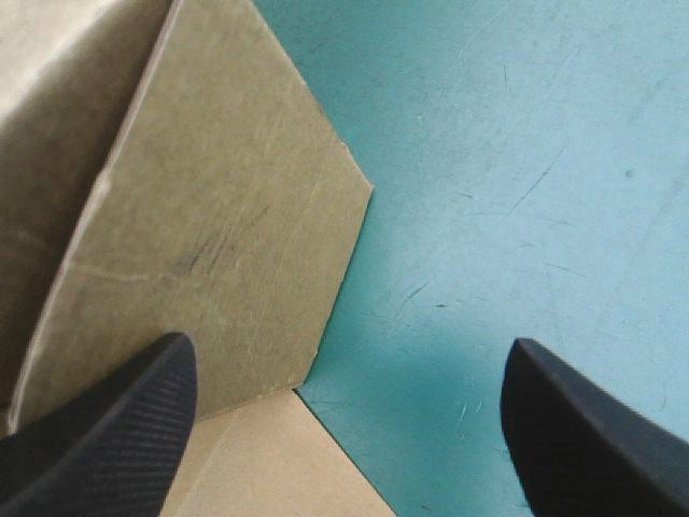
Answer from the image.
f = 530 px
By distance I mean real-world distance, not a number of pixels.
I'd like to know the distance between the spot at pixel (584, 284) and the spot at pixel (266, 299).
Looks like 154 millimetres.
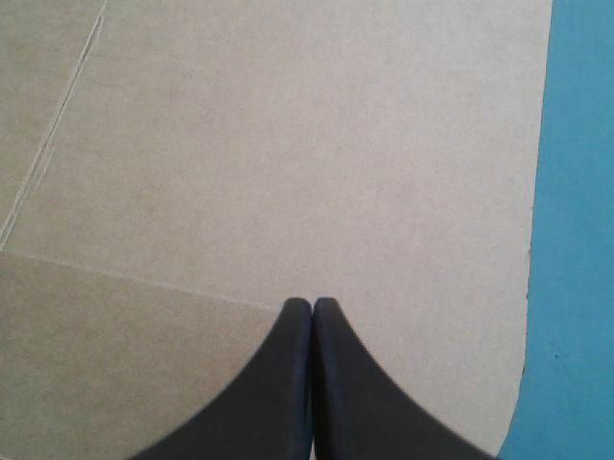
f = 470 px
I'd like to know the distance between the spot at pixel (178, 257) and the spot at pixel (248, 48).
Looks like 138 millimetres.
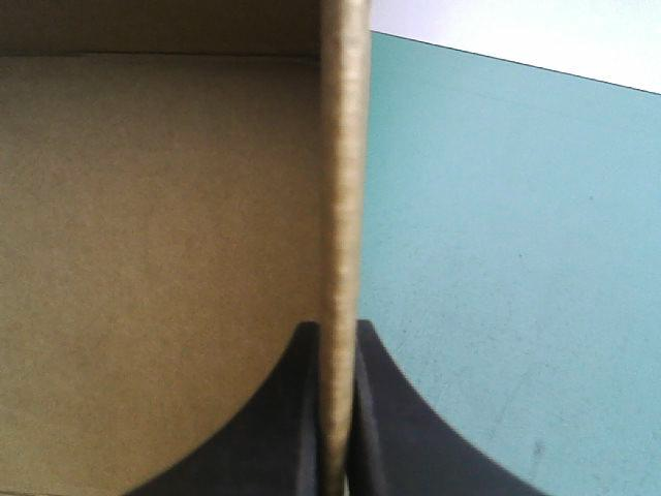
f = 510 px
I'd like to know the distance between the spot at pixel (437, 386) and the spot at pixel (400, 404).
Looks like 323 millimetres.
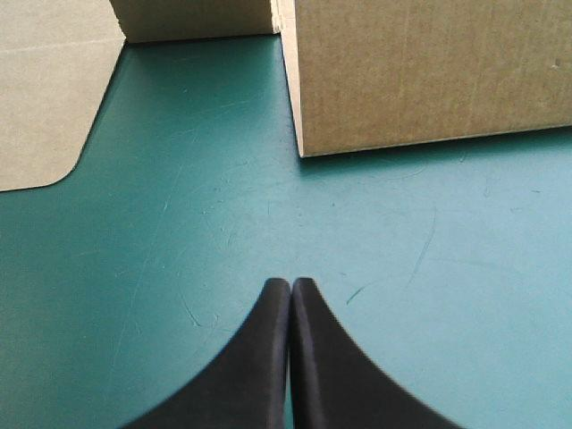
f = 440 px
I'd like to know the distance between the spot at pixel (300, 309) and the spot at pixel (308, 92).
Looks like 141 millimetres.
